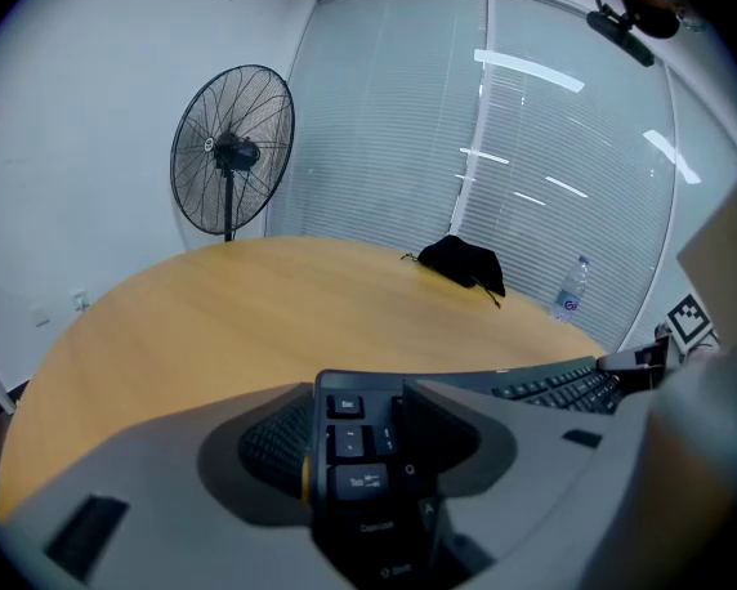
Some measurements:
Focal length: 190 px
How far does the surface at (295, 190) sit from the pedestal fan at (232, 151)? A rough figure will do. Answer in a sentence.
I'd say 15 inches.
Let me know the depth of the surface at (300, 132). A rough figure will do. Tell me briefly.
Estimated at 31 inches.
